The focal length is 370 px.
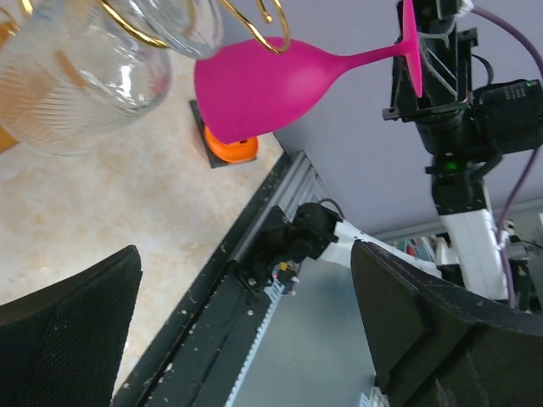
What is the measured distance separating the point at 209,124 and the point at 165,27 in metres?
0.168

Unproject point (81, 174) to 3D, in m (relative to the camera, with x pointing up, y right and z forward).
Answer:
(0.037, -0.244, 0.453)

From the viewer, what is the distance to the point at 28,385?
0.069 metres

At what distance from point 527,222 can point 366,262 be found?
0.996 metres

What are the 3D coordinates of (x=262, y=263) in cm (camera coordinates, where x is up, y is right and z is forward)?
(-10.6, -1.7, 65.3)

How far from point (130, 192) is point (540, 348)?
1.667 feet

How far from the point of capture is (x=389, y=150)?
0.842m

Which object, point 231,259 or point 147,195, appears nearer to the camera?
point 147,195

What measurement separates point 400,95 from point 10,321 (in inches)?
13.72

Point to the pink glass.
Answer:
(266,80)

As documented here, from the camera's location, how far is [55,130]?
0.184 metres

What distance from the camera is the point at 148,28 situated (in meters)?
0.138

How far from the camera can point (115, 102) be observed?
172 mm

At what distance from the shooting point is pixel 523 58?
648 mm

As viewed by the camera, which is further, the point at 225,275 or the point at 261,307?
the point at 261,307

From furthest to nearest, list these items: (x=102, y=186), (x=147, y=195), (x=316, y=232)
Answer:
(x=316, y=232) → (x=147, y=195) → (x=102, y=186)

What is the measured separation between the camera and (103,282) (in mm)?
105

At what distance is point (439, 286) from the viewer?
0.099 metres
